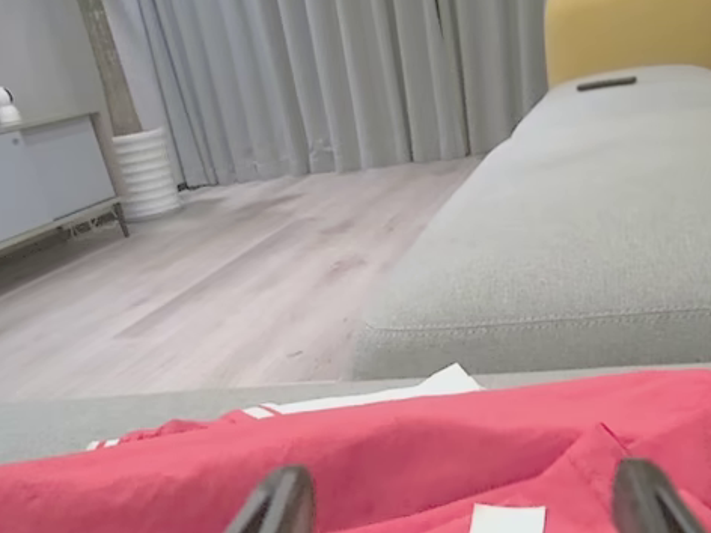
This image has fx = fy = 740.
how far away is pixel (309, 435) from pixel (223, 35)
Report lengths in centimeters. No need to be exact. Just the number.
411
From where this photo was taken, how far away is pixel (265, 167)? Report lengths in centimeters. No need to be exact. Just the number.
430
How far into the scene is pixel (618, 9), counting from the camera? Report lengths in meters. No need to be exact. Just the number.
2.69
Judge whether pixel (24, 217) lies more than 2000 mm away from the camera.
Yes.
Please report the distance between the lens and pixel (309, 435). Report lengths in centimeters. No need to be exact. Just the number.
28
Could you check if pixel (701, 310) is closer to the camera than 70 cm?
Yes.
